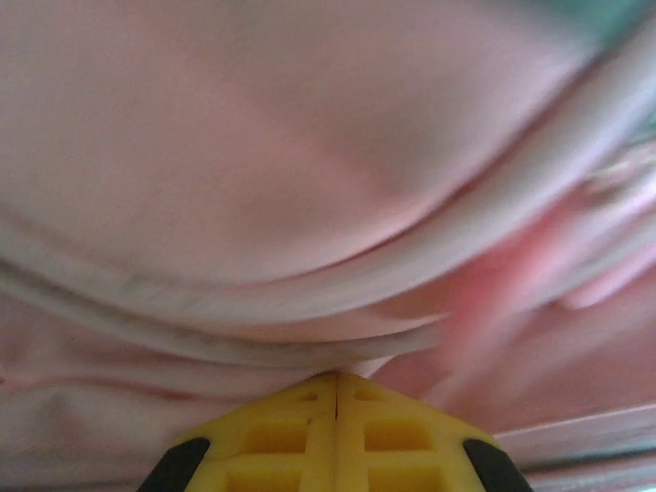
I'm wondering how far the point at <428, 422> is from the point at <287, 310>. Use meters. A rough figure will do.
~0.03 meters

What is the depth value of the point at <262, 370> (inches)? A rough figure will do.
Somewhere near 3 inches.

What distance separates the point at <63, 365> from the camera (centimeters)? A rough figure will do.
Looks like 8 centimeters.

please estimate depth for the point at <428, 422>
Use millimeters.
The depth is 69 millimeters.

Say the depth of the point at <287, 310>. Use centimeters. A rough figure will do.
Close to 7 centimeters.

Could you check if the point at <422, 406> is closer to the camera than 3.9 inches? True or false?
True

